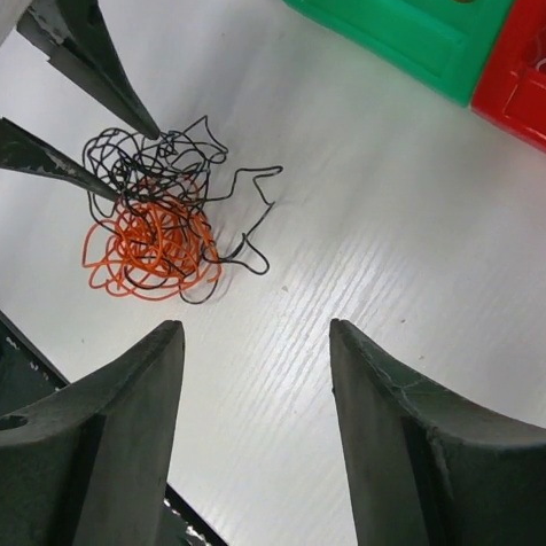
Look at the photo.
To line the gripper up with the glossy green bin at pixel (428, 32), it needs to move 7.6 cm right.
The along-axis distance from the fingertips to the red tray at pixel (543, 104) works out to 9.4 cm.
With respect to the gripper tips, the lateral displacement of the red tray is 11.4 cm right.
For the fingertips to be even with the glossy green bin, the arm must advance 13.6 cm.
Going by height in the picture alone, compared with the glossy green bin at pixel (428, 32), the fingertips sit lower.
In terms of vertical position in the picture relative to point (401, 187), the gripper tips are further down.
